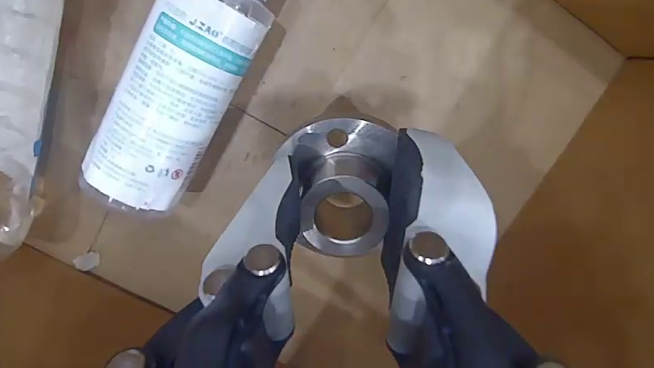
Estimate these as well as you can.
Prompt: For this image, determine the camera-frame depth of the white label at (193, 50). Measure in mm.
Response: 132 millimetres

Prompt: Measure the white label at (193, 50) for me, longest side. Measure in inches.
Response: 3.2 inches

